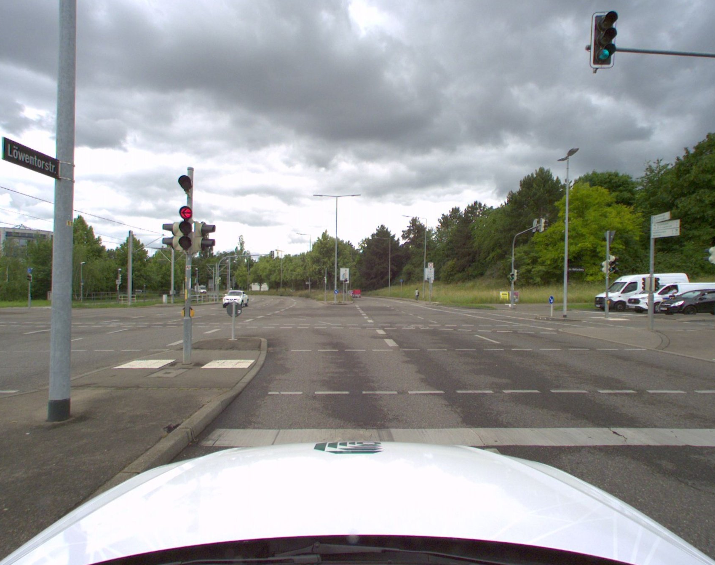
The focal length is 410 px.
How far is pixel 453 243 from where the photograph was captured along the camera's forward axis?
76.8 m

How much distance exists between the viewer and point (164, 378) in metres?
6.60

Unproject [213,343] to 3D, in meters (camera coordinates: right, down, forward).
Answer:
(-3.82, 1.59, 10.63)

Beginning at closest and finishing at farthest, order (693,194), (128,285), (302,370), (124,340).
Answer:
(302,370)
(124,340)
(693,194)
(128,285)

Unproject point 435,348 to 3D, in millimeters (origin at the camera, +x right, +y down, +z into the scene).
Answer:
(1948, 1640, 10352)

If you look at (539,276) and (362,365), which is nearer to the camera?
(362,365)

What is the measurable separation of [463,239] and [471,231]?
2792mm

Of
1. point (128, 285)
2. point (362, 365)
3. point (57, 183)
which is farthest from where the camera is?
point (128, 285)

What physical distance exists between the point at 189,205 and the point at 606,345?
10.9m

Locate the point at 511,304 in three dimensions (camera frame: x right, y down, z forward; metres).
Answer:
(13.53, 1.94, 36.78)

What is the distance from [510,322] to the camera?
743 inches

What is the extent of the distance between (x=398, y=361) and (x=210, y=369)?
12.3 feet

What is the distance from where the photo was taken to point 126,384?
6253 millimetres

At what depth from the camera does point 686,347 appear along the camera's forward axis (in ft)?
34.2

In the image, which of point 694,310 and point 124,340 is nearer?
point 124,340

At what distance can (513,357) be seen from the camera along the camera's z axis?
9020mm

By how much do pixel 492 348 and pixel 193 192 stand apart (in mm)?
7822

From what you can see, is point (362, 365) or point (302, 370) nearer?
point (302, 370)

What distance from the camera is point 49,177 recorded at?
418 centimetres

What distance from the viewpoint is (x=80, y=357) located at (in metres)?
9.08

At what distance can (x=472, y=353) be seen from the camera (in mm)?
9642

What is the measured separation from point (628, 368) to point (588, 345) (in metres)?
3.26

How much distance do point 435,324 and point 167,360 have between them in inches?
462
